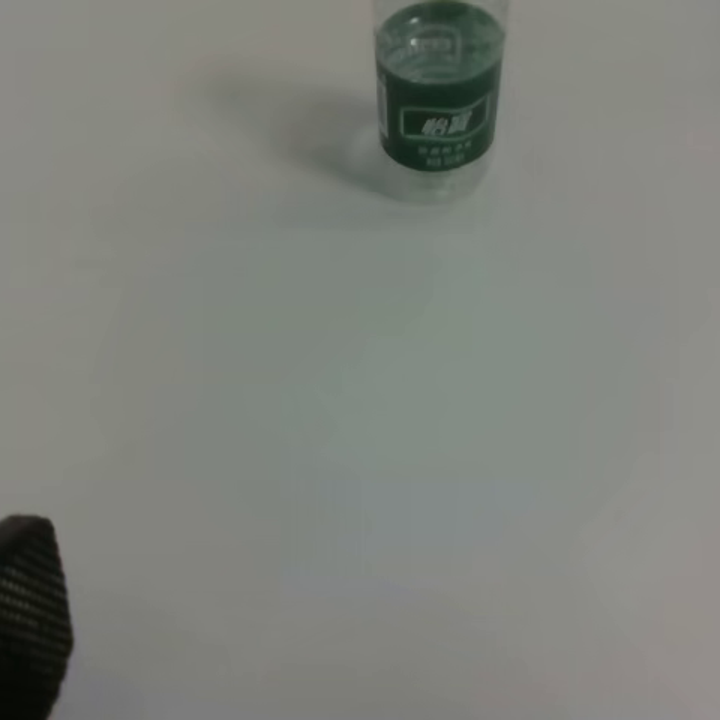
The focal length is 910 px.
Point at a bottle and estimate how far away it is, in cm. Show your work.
Position in the image: (441, 93)
Edge pixels: (378, 100), (498, 100)
Size in the image = 498 − 378 = 120 px
Physical size ≈ 5.7 cm
Depth = focal length × physical size / size in the image = 910 × 5.7 / 120 = 43.2 cm
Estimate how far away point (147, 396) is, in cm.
39.7
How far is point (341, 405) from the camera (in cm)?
39.4
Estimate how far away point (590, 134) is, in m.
0.501
